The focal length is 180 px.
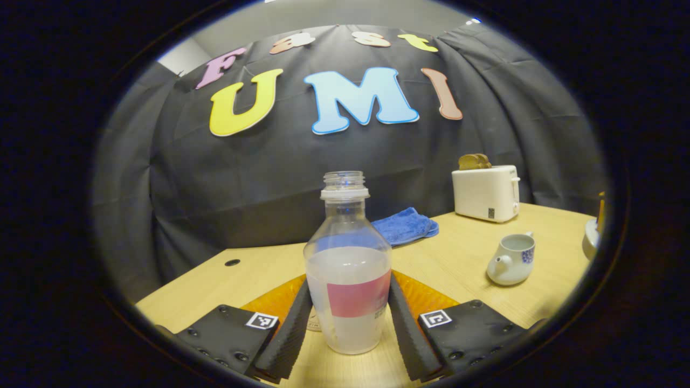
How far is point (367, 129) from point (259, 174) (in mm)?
412

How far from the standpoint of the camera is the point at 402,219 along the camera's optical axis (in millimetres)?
529

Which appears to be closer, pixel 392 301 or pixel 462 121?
pixel 392 301

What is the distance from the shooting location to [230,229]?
0.568 meters

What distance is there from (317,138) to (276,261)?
17.98 inches

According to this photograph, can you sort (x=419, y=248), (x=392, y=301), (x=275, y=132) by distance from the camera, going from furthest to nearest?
(x=275, y=132), (x=419, y=248), (x=392, y=301)

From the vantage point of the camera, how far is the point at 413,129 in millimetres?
542

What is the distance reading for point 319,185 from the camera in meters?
0.549

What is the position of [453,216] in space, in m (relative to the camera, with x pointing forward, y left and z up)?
(0.535, -0.394, -0.077)

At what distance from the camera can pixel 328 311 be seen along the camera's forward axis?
0.100 m

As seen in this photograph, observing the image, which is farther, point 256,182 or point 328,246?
point 256,182

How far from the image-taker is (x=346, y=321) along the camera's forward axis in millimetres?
98

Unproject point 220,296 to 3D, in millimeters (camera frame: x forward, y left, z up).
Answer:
(252, 287, -255)

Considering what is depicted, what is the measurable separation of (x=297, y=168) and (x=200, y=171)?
45.3cm

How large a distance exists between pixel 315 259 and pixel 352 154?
489 mm

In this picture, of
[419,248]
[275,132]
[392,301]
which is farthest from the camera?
[275,132]

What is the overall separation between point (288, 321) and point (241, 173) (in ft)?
2.011

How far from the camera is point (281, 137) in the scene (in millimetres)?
529

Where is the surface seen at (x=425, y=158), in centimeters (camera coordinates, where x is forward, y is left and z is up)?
(55.6, -28.8, 16.3)

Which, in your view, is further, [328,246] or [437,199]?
[437,199]

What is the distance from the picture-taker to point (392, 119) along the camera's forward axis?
1.741ft

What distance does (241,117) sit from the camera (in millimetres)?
508

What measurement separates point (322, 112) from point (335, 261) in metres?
0.571
